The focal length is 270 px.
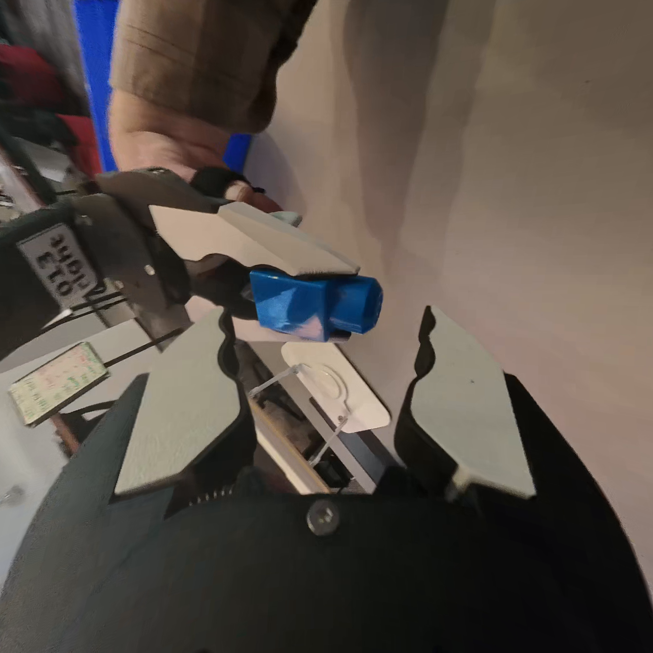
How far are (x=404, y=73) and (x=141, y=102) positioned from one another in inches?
8.22

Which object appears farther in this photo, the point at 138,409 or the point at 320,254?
the point at 320,254

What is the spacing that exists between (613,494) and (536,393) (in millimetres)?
135

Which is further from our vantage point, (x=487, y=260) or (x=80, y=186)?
(x=487, y=260)

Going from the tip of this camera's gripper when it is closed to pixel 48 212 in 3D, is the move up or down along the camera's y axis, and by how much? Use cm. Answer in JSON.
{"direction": "up", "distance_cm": 5.0}

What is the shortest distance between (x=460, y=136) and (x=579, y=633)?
0.957ft

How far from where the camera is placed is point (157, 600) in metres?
0.040

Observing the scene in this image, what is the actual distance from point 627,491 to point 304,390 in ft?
1.592

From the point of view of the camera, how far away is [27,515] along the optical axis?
2.999 metres

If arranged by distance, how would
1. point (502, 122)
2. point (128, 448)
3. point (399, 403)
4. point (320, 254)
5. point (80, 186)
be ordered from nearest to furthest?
point (128, 448)
point (320, 254)
point (80, 186)
point (502, 122)
point (399, 403)

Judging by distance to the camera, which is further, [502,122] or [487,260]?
[487,260]

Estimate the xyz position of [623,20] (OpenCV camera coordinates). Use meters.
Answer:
(0.173, -0.179, 0.160)

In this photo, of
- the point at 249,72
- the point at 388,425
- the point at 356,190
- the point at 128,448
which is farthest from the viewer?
the point at 388,425

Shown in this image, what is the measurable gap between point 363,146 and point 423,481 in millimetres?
314

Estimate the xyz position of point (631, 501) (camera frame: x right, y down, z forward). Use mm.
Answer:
(317, 181, 284)

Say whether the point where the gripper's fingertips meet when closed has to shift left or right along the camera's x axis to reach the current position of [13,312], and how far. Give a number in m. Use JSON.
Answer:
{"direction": "left", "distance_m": 0.146}

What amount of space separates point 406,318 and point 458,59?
0.242 metres

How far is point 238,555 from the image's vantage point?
0.044 m

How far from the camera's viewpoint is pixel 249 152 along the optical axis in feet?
1.264

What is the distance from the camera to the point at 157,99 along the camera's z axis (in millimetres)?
169

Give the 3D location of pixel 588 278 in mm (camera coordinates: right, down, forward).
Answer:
(214, -39, 223)

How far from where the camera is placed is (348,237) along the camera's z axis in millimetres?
351

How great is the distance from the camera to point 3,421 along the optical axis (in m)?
3.207

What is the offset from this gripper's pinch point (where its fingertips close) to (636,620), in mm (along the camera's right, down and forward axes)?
(46, 55, -102)

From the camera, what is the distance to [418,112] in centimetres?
24.3

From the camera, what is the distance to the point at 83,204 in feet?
0.469

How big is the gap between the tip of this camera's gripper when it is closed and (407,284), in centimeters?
21.3
